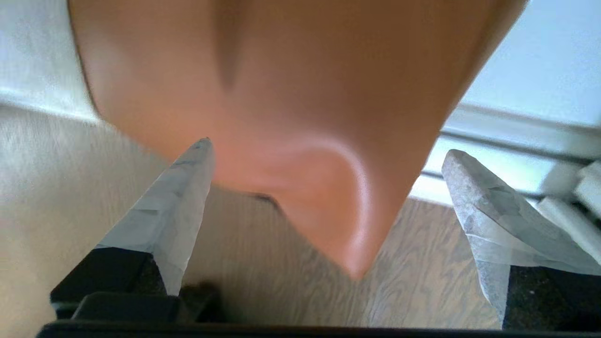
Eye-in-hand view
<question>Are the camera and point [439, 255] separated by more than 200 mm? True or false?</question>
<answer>true</answer>
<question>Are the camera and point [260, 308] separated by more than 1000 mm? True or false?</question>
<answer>false</answer>
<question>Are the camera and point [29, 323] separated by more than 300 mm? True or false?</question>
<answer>true</answer>
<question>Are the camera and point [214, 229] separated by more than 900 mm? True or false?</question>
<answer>false</answer>
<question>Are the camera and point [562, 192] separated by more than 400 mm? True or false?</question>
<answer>false</answer>
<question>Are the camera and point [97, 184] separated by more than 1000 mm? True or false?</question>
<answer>false</answer>
